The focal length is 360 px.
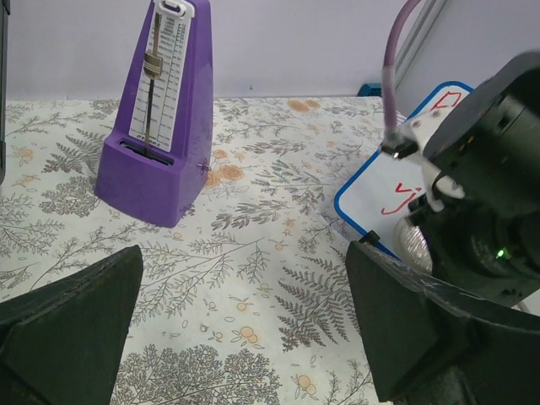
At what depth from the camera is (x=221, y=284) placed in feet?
1.087

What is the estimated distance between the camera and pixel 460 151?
0.596 ft

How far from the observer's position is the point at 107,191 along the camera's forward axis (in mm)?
351

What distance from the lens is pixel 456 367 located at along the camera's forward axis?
74 millimetres

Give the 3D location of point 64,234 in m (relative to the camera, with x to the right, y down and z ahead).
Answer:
(-0.186, 0.029, 0.316)

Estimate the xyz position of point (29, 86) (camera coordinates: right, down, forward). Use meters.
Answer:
(-0.313, -0.151, 0.451)

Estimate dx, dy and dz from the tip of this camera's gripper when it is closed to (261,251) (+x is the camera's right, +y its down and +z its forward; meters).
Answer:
(0.002, 0.030, 0.228)

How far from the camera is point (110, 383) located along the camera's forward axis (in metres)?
0.110

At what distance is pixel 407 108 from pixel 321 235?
533 mm

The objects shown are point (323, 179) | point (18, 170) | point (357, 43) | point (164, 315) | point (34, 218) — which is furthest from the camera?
point (357, 43)

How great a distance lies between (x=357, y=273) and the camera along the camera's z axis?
0.137m

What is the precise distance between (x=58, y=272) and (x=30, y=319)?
0.255 m

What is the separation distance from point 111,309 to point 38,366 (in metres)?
0.040

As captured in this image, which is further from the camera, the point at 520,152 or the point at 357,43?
the point at 357,43

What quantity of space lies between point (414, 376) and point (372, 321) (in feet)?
0.098

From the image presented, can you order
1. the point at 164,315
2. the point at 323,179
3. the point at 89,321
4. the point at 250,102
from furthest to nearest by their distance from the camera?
the point at 250,102, the point at 323,179, the point at 164,315, the point at 89,321

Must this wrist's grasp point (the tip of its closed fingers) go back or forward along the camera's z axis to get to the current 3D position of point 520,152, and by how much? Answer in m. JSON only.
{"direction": "forward", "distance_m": 0.025}

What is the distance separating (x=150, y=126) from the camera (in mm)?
319

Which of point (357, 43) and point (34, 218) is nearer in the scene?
point (34, 218)

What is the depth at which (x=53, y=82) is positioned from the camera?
0.464 m

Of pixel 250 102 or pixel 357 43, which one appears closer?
pixel 250 102

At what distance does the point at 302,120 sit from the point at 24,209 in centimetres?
43.5

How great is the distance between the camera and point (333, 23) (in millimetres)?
644

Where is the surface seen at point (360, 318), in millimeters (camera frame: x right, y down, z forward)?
(33, 42, 132)

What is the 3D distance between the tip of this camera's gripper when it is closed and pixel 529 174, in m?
0.139

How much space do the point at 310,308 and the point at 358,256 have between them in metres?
0.223

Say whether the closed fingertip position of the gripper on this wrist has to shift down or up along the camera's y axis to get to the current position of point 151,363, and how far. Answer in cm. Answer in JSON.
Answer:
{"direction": "down", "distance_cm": 9.9}
